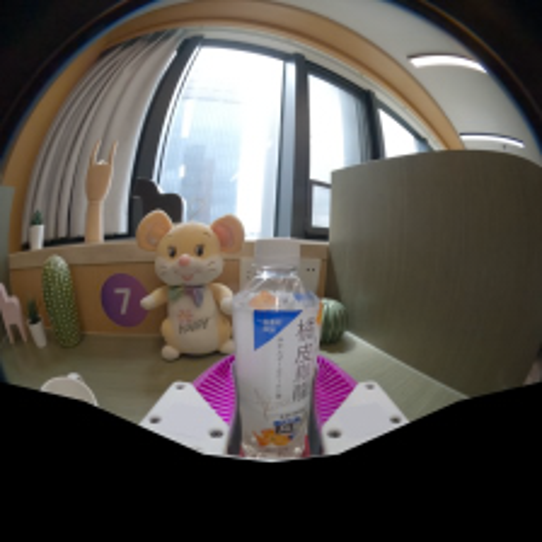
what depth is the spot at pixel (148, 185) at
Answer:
40.5 cm
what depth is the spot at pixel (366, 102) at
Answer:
121.5 cm
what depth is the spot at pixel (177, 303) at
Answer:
33.5 cm
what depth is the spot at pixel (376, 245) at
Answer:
38.9 cm
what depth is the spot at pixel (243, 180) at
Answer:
106.5 cm
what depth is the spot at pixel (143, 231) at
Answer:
31.5 cm
